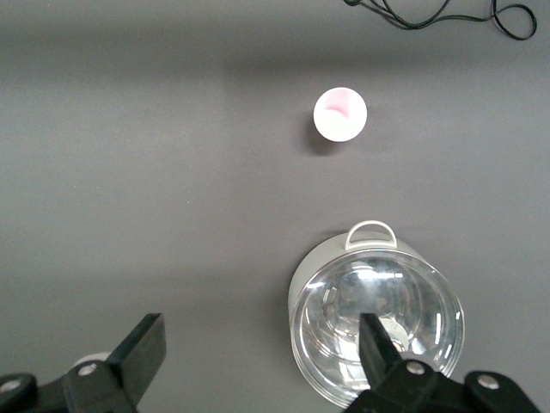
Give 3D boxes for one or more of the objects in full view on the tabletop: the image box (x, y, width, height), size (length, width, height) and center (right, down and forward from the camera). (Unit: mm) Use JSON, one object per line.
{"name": "small white cup", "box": [314, 87, 53, 55], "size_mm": [79, 70, 68], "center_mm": [101, -142, 527]}

